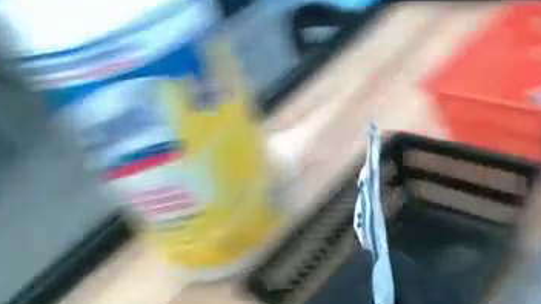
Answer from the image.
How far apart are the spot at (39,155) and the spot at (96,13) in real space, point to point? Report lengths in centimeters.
298.1 centimeters
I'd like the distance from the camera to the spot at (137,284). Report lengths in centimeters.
40.2 centimeters
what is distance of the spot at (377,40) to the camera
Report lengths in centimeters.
62.0 centimeters
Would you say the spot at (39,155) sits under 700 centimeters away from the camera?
Yes
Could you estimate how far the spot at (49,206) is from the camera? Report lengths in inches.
97.3 inches
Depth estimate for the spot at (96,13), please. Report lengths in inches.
10.3 inches
